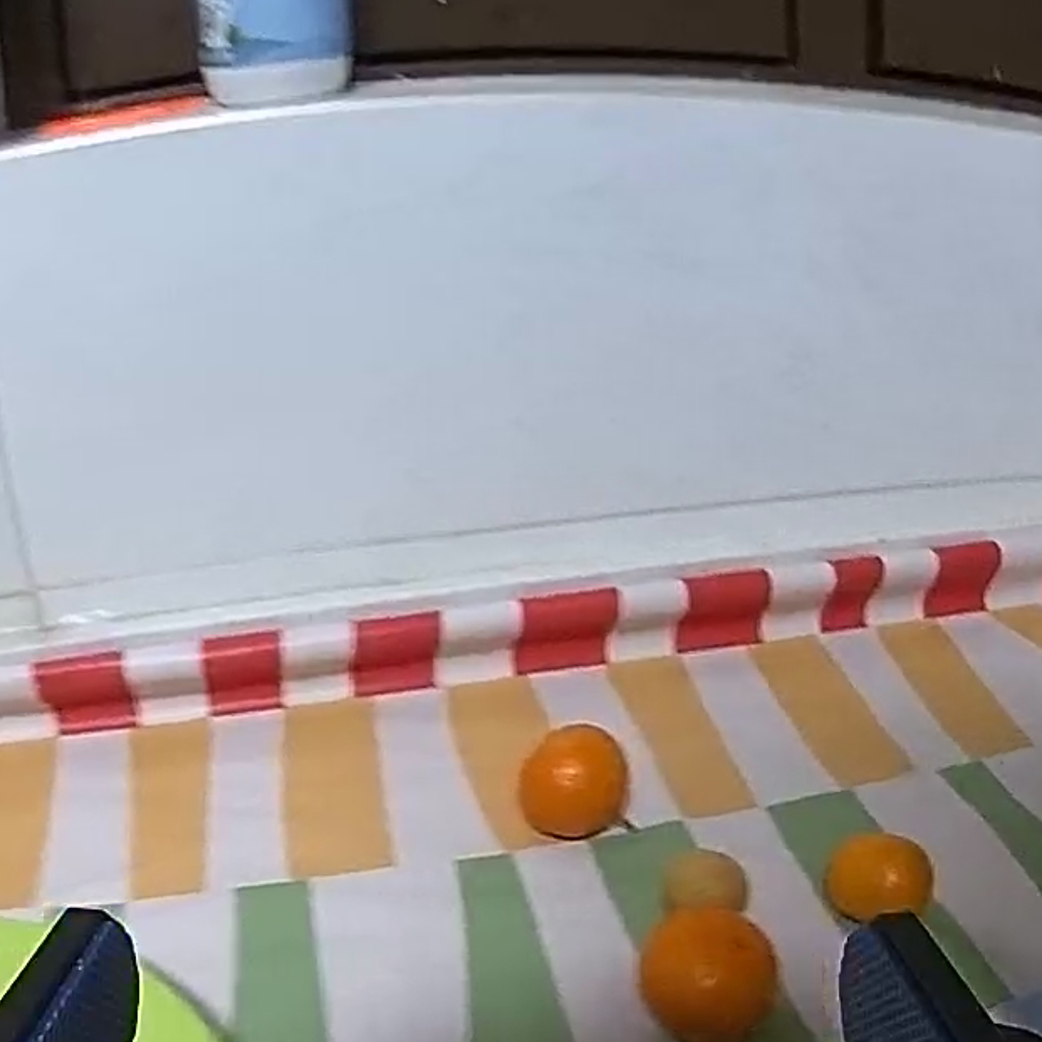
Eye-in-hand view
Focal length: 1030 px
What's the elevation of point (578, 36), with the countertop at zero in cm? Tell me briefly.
Point (578, 36) is 27.3 cm above the countertop.

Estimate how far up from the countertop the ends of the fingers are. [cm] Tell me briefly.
The tool tip's height over the countertop is 15.1 cm.

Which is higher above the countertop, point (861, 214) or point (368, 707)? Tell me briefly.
The one that's higher is point (861, 214).

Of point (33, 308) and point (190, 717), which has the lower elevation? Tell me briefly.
The one that's lower is point (190, 717).

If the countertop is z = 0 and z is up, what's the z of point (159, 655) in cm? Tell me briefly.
Relative to the countertop, the height of point (159, 655) is 3.6 cm.

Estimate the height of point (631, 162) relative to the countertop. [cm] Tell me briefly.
Relative to the countertop, the height of point (631, 162) is 21.7 cm.

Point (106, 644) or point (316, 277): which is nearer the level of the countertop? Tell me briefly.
Of point (106, 644) and point (316, 277), point (106, 644) is lower.

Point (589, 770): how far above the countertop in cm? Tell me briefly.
Point (589, 770) is 3.0 cm above the countertop.

